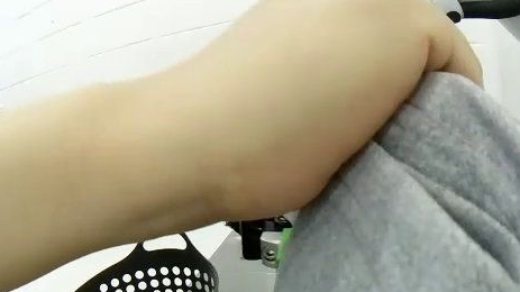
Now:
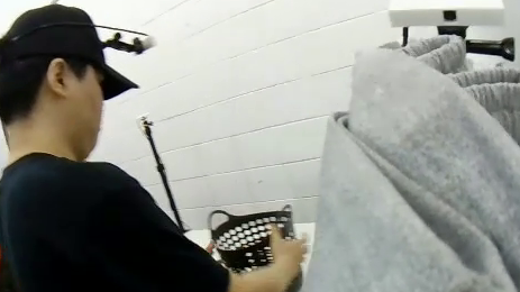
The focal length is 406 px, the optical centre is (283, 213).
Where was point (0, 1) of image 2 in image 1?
out of view
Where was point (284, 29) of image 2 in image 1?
[139, 33]
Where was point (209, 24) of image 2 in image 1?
[72, 23]
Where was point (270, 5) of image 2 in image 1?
[129, 8]
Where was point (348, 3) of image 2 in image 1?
[203, 12]
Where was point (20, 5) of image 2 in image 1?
out of view
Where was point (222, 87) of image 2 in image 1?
[76, 87]
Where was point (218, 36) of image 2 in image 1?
[78, 36]
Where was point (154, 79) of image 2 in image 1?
[15, 75]
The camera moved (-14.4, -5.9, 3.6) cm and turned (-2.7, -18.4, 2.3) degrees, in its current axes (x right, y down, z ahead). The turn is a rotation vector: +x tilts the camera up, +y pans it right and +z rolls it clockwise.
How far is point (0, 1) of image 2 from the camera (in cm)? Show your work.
Match in image 1: out of view, so can't triangulate
Depth ~ 253.1 cm
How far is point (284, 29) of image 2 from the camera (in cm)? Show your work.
Match in image 1: (139, 33)
Lens distortion: too large to triangulate
Depth ~ 169.6 cm
